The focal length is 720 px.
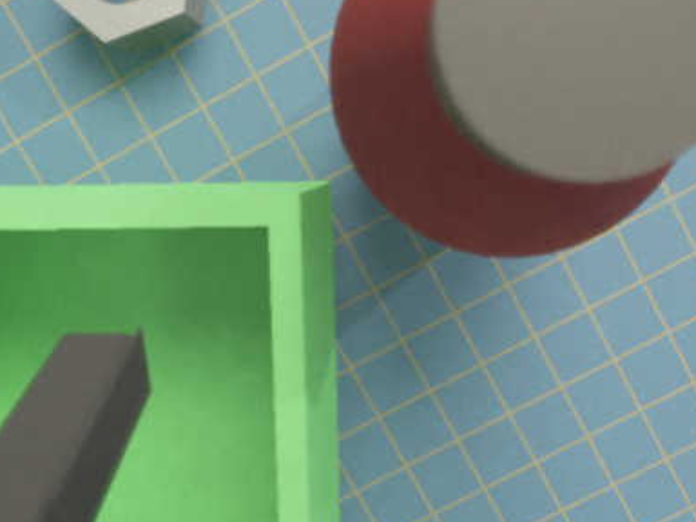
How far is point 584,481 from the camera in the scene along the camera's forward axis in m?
0.22

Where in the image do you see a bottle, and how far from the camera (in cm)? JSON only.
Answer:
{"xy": [537, 75], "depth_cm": 6.6}

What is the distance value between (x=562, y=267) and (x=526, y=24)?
156 millimetres

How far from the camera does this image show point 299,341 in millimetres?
137

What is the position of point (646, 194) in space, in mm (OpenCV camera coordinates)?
(45, -10, 108)

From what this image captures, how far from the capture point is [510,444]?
0.22 m

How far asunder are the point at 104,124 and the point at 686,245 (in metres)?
0.17

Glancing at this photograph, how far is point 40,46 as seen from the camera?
212 millimetres

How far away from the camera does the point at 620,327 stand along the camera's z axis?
21.4cm

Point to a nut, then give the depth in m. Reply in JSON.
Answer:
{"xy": [142, 19], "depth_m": 0.189}

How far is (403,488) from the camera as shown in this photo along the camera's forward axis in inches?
8.83

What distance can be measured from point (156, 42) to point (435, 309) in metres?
0.11

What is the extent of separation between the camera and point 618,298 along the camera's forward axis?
0.21 meters

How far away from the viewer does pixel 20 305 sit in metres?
0.22

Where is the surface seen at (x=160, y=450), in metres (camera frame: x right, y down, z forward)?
(-0.057, 0.058, 0.224)
